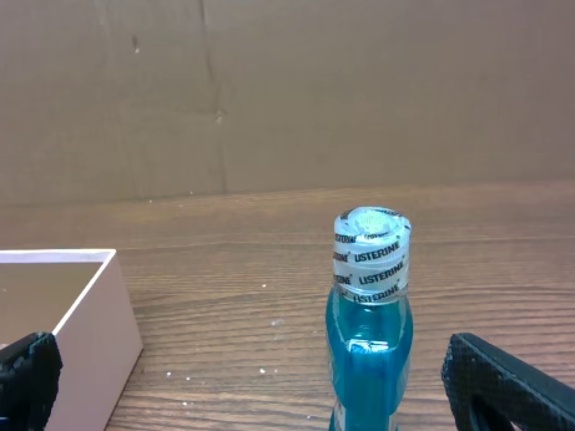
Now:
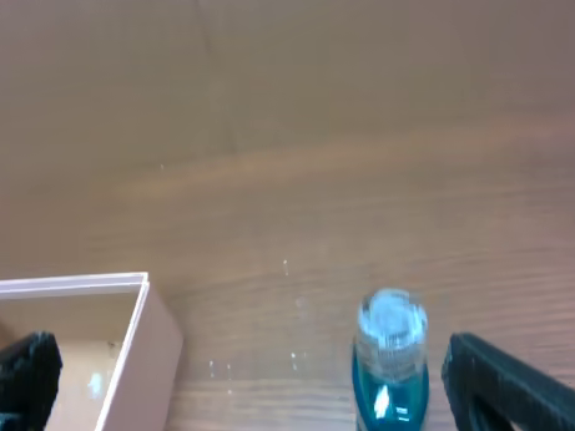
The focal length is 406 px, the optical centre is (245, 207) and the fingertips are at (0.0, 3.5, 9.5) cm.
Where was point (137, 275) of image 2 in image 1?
[104, 252]
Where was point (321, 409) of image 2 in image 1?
[288, 427]
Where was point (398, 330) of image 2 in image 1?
[379, 231]
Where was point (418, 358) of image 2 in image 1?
[400, 273]
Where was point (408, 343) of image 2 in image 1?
[389, 242]
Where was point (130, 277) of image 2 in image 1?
[96, 253]
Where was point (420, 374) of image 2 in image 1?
[403, 302]
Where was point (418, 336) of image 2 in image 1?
[400, 239]
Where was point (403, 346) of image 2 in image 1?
[383, 246]
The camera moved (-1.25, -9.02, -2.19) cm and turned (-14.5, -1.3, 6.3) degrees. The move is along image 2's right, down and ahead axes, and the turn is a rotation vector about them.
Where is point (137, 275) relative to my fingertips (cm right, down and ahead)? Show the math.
In image 1: (104, 252)
Lens distortion: small
With the camera's turn undone = (104, 252) rotated by (14.5, 1.3, -6.3) degrees = (114, 164)
Shift in y = 164 − 275 = -111 px
Pixels from centre = 164 − 207 = -43 px
Depth = (focal length × move down − pixels from centre × move ahead) ÷ shift = (406 × (-9.02) − (-43) × (-2.19)) ÷ (-111) = (-3662.12 − 94.17) ÷ (-111) = -3756.29 ÷ (-111) = 33.8 cm
Right of the camera = (x − centre x) × depth ÷ focal length = (137 − 245) × 33.8 ÷ 406 = -9.0 cm
Down from the camera = (y − centre y) × depth ÷ focal length = (275 − 207) × 33.8 ÷ 406 = 5.7 cm
Offset = (right, down, depth) − fingertips = (-9.0, 5.7, 33.8) − (0.0, 3.5, 9.5) = (-9.0, 2.2, 24.3) cm
Between the fingers? no
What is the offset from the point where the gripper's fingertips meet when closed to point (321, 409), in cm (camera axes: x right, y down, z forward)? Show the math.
In image 1: (288, 427)
Lens distortion: small
With the camera's turn undone = (288, 427) rotated by (14.5, 1.3, -6.3) degrees = (309, 303)
Shift in y = 303 − 409 = -106 px
Pixels from centre = 303 − 207 = 96 px
Depth = (focal length × move down − pixels from centre × move ahead) ÷ shift = (406 × (-9.02) − 96 × (-2.19)) ÷ (-106) = (-3662.12 − (-210.24)) ÷ (-106) = -3451.88 ÷ (-106) = 32.6 cm
Right of the camera = (x − centre x) × depth ÷ focal length = (321 − 245) × 32.6 ÷ 406 = 6.1 cm
Down from the camera = (y − centre y) × depth ÷ focal length = (409 − 207) × 32.6 ÷ 406 = 16.2 cm
Offset = (right, down, depth) − fingertips = (6.1, 16.2, 32.6) − (0.0, 3.5, 9.5) = (6.1, 12.7, 23.1) cm
Between the fingers? no
